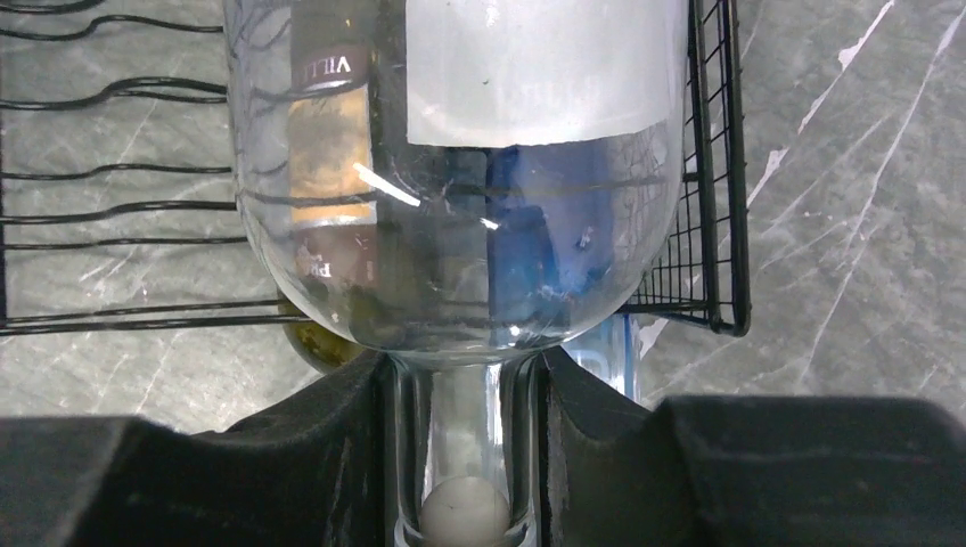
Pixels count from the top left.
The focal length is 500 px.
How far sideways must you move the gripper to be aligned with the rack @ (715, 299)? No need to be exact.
Right 7 cm
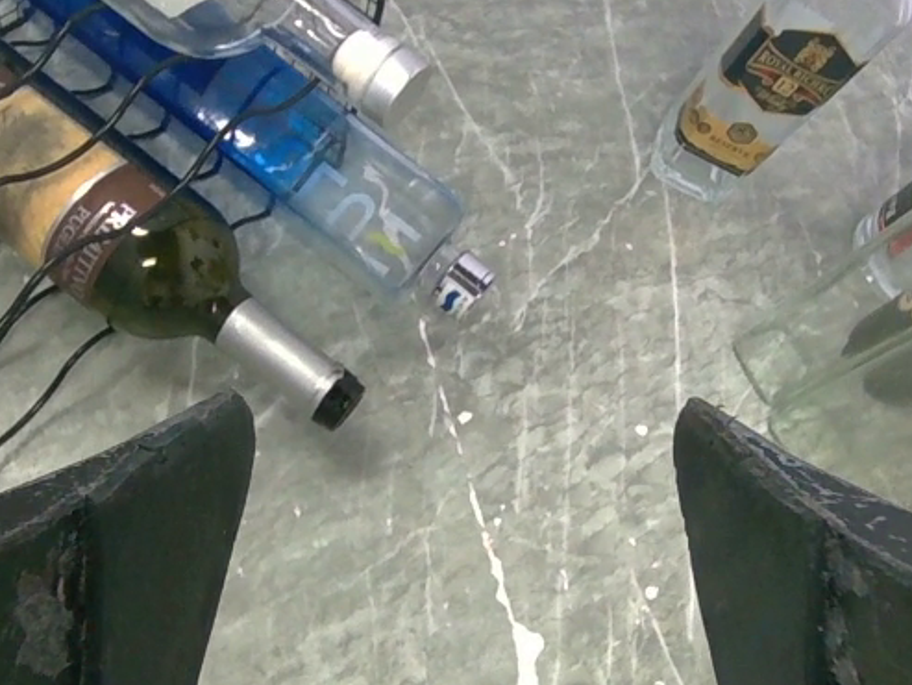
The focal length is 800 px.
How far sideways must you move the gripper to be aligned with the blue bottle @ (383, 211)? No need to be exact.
Left 5 cm
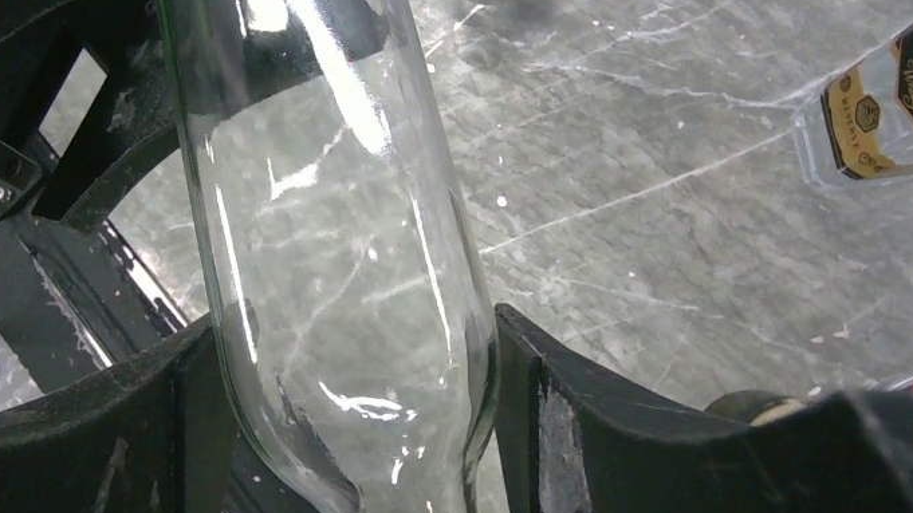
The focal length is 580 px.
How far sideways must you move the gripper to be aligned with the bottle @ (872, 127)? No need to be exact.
Right 26 cm
